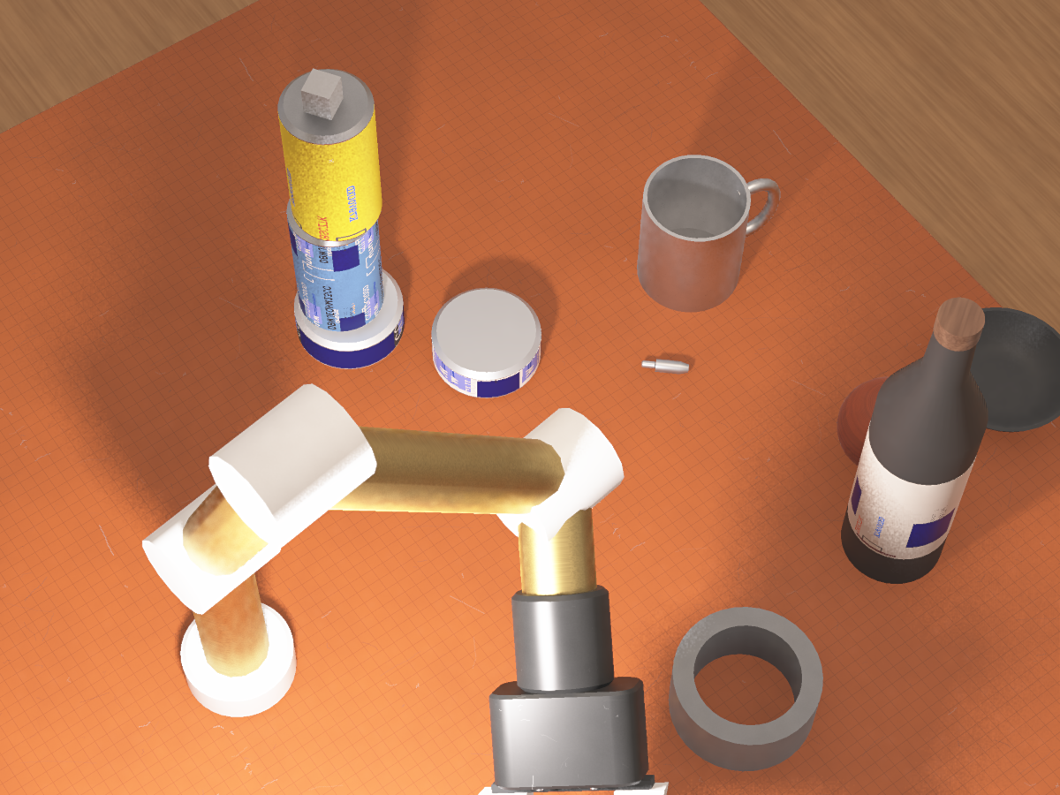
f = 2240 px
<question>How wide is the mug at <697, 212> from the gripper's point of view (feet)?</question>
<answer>approximately 0.3 ft</answer>
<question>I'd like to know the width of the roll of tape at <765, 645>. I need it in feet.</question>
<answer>approximately 0.3 ft</answer>
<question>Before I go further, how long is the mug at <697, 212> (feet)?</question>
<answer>approximately 0.4 ft</answer>
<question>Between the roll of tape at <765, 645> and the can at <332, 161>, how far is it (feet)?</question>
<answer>approximately 1.5 ft</answer>
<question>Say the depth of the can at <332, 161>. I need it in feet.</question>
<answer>approximately 5.0 ft</answer>
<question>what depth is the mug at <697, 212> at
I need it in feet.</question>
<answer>approximately 5.9 ft</answer>
